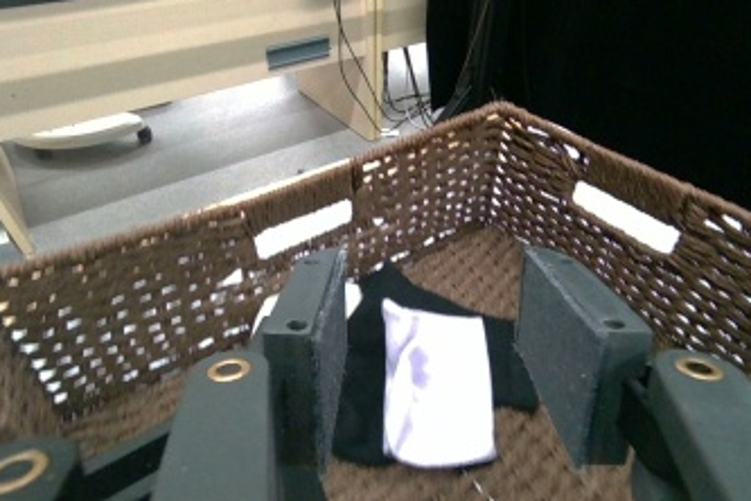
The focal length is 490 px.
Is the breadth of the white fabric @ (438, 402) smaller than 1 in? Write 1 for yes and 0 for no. 0
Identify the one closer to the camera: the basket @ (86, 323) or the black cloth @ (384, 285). The nearer one is the basket.
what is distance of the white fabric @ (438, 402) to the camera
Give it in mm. The depth is 290 mm.
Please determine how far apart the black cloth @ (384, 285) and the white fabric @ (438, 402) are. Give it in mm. The distance is about 88 mm.
